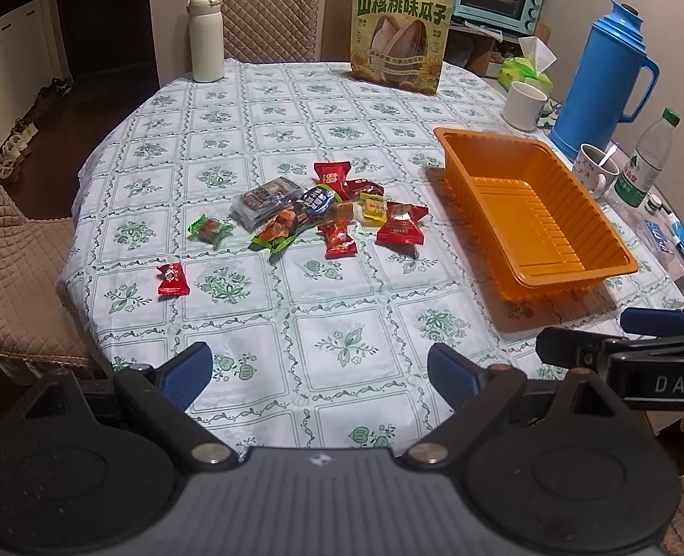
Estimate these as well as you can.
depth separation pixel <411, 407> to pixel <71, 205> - 1061 mm
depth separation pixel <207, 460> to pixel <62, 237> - 697 mm
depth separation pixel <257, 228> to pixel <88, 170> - 73 mm
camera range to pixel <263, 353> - 313 mm
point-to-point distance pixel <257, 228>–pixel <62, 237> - 718 mm
